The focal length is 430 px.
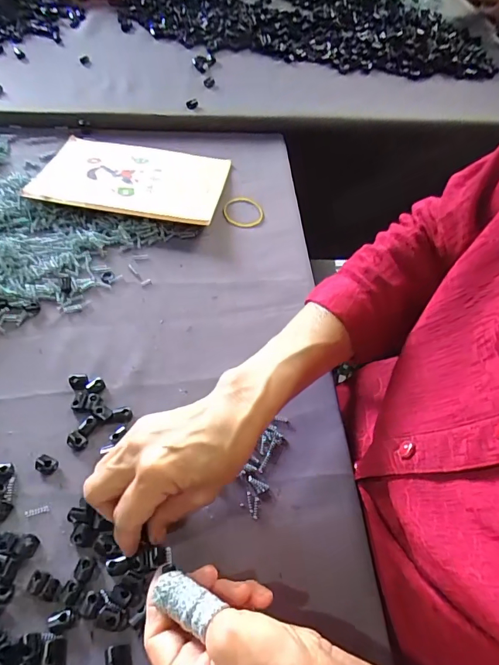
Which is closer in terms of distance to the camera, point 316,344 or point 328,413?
point 316,344

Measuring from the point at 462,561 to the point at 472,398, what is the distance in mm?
92

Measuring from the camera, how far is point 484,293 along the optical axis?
0.880 feet

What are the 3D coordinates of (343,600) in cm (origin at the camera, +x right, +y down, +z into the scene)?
(6.4, 18.3, 27.5)

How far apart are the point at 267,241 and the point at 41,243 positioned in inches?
9.59

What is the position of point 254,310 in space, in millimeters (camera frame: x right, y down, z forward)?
(4, -20, 429)

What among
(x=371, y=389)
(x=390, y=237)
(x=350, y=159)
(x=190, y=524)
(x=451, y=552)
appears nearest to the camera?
(x=451, y=552)

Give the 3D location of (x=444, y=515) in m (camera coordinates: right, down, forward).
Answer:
(0.115, 0.109, 0.245)

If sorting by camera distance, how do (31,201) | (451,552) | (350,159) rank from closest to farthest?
(451,552), (31,201), (350,159)

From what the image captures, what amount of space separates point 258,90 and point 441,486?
24.12 inches

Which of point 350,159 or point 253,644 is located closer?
point 253,644

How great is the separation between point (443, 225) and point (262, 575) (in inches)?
10.98

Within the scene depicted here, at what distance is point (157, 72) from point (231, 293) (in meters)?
0.446

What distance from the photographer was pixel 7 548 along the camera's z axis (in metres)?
0.276

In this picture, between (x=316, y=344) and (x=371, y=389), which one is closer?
(x=316, y=344)

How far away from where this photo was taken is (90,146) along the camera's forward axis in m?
0.568

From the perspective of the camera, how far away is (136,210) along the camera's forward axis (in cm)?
47.9

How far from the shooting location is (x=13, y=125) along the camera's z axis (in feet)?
1.916

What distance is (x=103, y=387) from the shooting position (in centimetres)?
35.8

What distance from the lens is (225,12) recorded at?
2.558ft

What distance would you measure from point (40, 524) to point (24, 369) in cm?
13.9

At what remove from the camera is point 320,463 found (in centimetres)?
33.1

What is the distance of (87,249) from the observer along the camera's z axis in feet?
1.497
